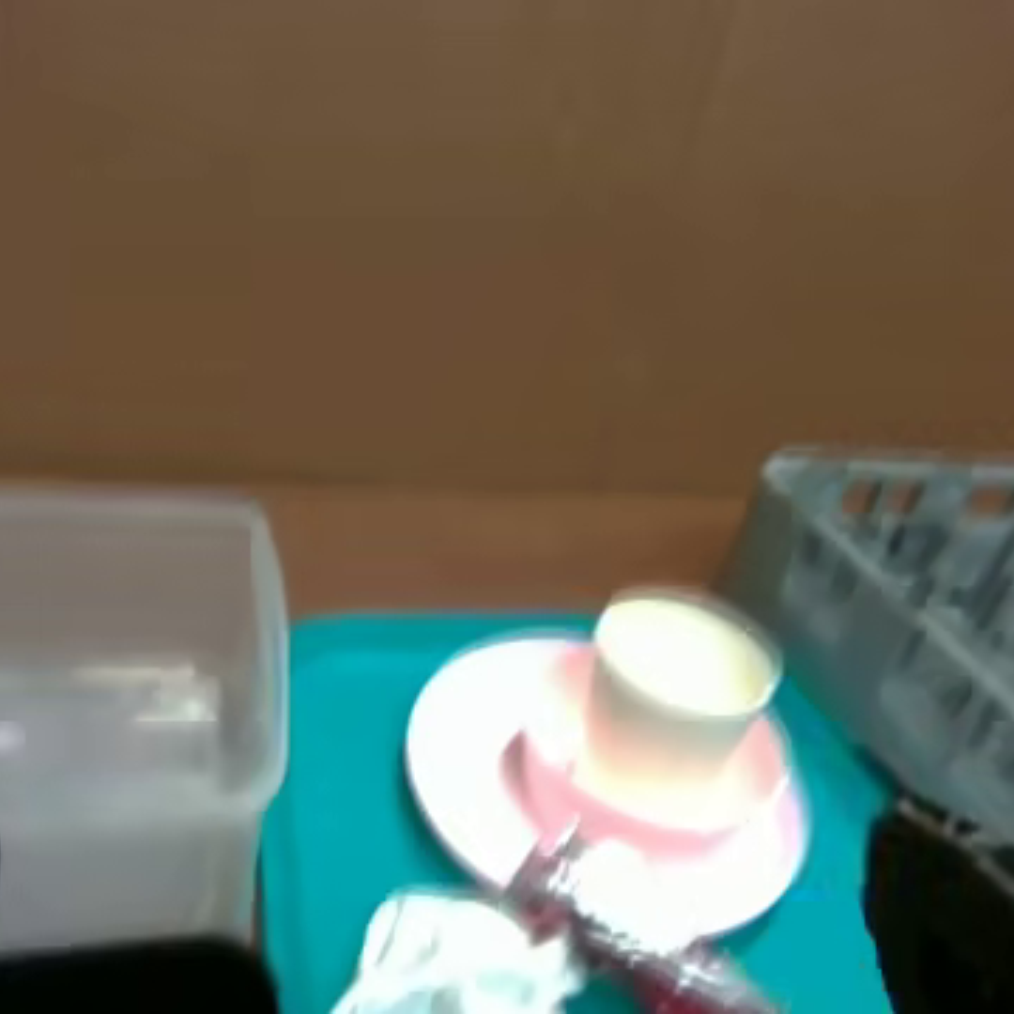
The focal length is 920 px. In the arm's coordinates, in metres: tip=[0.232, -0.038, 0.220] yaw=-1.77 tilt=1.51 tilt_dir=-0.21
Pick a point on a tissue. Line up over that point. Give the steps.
Tissue: at (446, 961)
Where the gripper would land: below the picture
Offset right in the picture ≈ 0.036 m
Offset up in the picture ≈ 0.116 m
Picture right, in the arm's axes = (cos(yaw), sin(yaw)) = (cos(-1.77), sin(-1.77)) = (-0.198, -0.980)
Picture up, in the arm's axes = (-sin(yaw), cos(yaw)) = (0.980, -0.198)
Move = offset right · picture right + offset up · picture up = 0.036 · (-0.198, -0.980) + 0.116 · (0.980, -0.198) = (0.107, -0.058) m
New position = tip + move = (0.232, -0.038) + (0.107, -0.058) = (0.339, -0.096) m
Length of the move = √(0.107² + (-0.058)²) = 0.122 m
Already lined up (within 0.02 m)? 0.122 ≥ 0.02, so no
